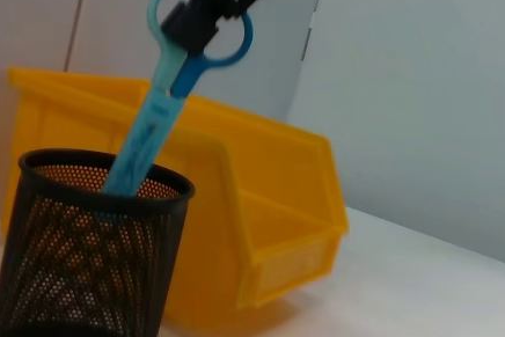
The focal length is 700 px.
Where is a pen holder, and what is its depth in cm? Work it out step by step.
Position in the image: (88, 262)
Edges: (3, 264), (166, 294)
Size in pixels = √((166 - 3)² + (294 - 264)²) = 166 px
True size ≈ 7.5 cm
Depth = focal length × true size / size in pixels = 700 × 7.5 / 166 = 31.6 cm
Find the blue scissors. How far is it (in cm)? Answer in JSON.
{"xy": [177, 73], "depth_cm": 35.8}
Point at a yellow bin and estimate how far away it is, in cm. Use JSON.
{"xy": [265, 227], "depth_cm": 53.7}
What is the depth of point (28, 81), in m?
0.475
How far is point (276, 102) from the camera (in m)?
0.902
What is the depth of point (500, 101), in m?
0.885
